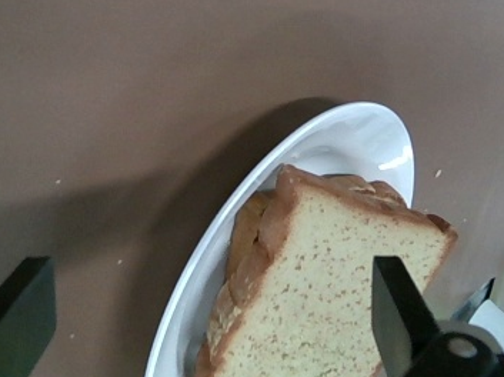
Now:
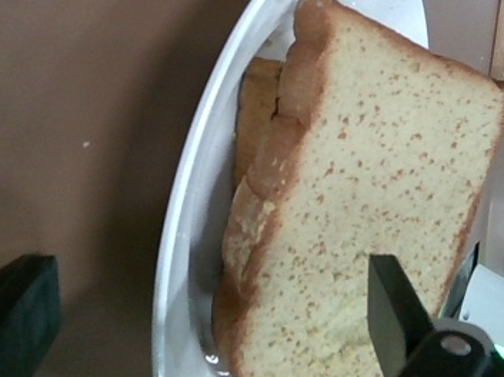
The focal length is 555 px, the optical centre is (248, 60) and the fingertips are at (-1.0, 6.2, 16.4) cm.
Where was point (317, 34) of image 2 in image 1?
[287, 200]
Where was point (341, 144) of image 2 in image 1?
[297, 273]
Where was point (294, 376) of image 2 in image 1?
out of view
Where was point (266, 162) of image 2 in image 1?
[242, 276]
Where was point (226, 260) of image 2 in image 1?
[207, 335]
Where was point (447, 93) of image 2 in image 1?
[392, 237]
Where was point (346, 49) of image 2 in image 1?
[307, 211]
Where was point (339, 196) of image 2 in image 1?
[291, 306]
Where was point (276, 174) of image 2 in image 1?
[245, 290]
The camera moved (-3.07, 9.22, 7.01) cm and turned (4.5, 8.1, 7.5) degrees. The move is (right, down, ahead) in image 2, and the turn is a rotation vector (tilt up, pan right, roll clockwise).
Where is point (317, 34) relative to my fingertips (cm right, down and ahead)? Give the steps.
In image 1: (287, 200)
Lens distortion: small
Corrected for the turn = (287, 200) rotated by (-4.5, -8.1, -7.5) degrees = (230, 246)
Parallax in y = 246 - 34 = 212 px
Pixels from centre = 246 - 60 = 186 px
Depth = (focal length × move down - pixels from centre × move ahead) / parallax = (555 × 9.22 - 186 × 7.01) / 212 = (5117.1 - 1303.86) / 212 = 3813.24 / 212 = 18.0 cm
Right of the camera = (x - centre x) × depth / focal length = (317 - 248) × 18.0 / 555 = 2.2 cm
Down from the camera = (y - centre y) × depth / focal length = (34 - 60) × 18.0 / 555 = -0.8 cm
Offset = (right, down, depth) - fingertips = (2.2, -0.8, 18.0) - (-1.0, 6.2, 16.4) = (3.2, -7.0, 1.6) cm
Between the fingers? no
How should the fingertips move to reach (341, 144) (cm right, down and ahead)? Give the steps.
In image 1: (297, 273)
Lens distortion: small
Corrected for the turn = (297, 273) rotated by (-4.5, -8.1, -7.5) degrees = (250, 320)
Parallax in y = 320 - 144 = 176 px
Pixels from centre = 320 - 60 = 260 px
Depth = (focal length × move down - pixels from centre × move ahead) / parallax = (555 × 9.22 - 260 × 7.01) / 176 = (5117.1 - 1822.6) / 176 = 3294.5 / 176 = 18.7 cm
Right of the camera = (x - centre x) × depth / focal length = (341 - 248) × 18.7 / 555 = 3.1 cm
Down from the camera = (y - centre y) × depth / focal length = (144 - 60) × 18.7 / 555 = 2.8 cm
Offset = (right, down, depth) - fingertips = (3.1, 2.8, 18.7) - (-1.0, 6.2, 16.4) = (4.1, -3.4, 2.3) cm
Between the fingers? no
